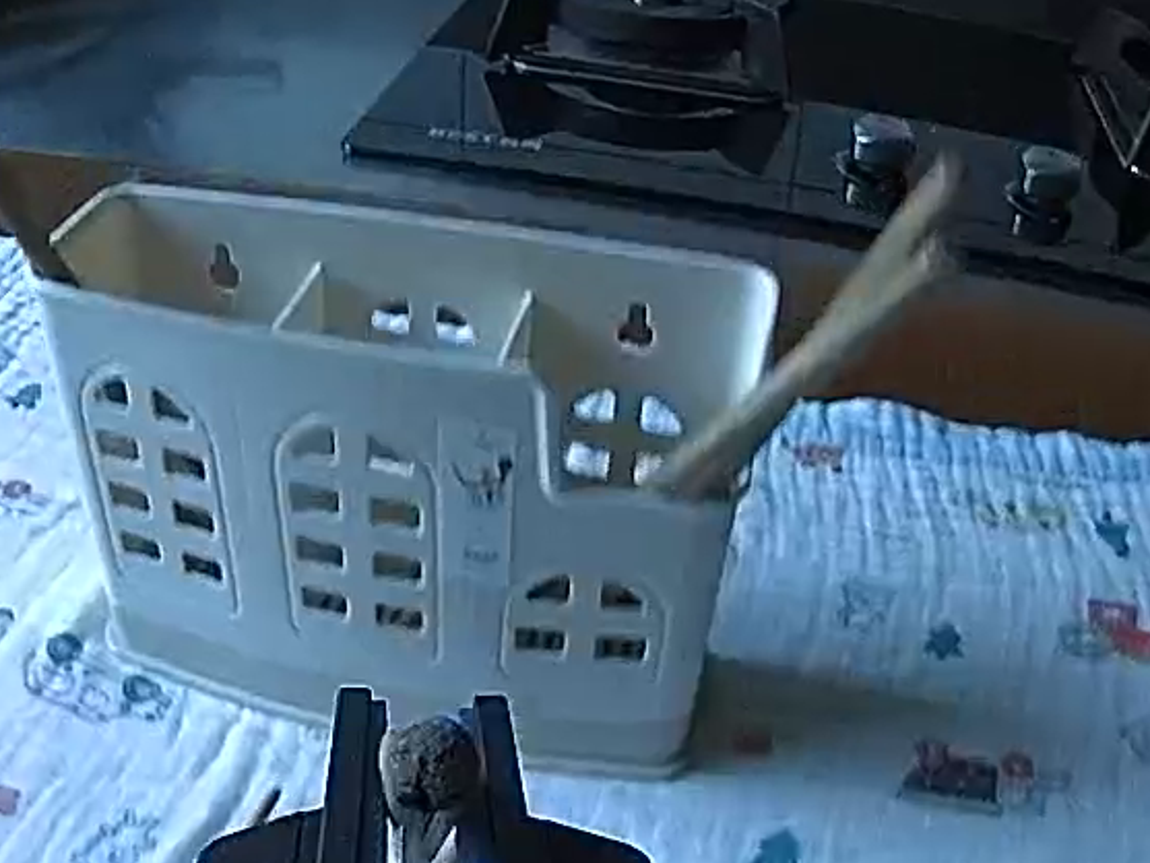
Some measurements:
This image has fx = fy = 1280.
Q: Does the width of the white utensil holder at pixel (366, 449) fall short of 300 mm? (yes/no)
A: yes
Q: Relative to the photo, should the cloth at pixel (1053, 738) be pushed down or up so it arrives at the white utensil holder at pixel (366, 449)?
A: up
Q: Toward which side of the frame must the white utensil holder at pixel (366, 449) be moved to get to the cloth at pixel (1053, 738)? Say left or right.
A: right
